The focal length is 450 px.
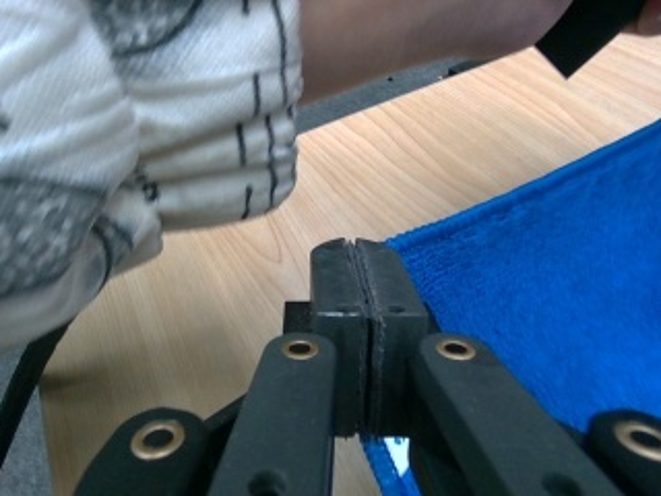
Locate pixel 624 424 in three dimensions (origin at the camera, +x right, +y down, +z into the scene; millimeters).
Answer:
(36, 22, 57)

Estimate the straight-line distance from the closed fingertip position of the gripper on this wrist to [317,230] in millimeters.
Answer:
146

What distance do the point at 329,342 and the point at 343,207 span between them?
0.20 meters

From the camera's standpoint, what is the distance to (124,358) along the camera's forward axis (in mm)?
210

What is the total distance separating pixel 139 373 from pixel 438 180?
200 millimetres

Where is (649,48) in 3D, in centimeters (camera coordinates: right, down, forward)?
(25.8, -16.1, 37.2)

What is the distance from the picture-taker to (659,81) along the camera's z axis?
0.34 meters

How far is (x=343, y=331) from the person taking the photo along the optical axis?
0.08 meters

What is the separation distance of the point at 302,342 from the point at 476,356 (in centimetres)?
2.7

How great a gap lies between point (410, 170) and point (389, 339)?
0.22 m

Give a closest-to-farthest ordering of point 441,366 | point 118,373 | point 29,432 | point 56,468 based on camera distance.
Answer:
point 441,366, point 56,468, point 118,373, point 29,432

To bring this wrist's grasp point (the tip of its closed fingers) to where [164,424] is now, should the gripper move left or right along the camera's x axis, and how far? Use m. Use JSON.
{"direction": "left", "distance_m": 0.025}

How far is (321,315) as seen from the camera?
7.8 centimetres

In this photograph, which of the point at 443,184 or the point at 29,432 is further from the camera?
the point at 29,432

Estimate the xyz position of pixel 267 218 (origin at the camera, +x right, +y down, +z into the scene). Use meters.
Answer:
(-0.038, -0.018, 0.267)

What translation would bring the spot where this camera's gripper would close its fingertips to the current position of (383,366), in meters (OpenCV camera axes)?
(0.005, 0.014, -0.035)

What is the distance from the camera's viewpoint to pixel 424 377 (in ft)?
0.22

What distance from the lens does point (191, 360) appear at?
0.21m

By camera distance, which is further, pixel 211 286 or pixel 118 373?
pixel 211 286

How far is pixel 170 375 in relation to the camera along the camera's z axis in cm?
20.3

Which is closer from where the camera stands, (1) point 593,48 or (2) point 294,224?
(1) point 593,48

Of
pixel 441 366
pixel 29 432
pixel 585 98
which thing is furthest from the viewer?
pixel 29 432

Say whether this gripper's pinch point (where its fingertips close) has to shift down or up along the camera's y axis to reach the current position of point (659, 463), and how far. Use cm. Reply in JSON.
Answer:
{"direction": "down", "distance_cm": 1.8}

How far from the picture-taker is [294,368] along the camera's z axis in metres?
0.07

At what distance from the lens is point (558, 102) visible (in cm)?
33.0

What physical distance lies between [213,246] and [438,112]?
7.48 inches

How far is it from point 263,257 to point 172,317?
5.7 centimetres
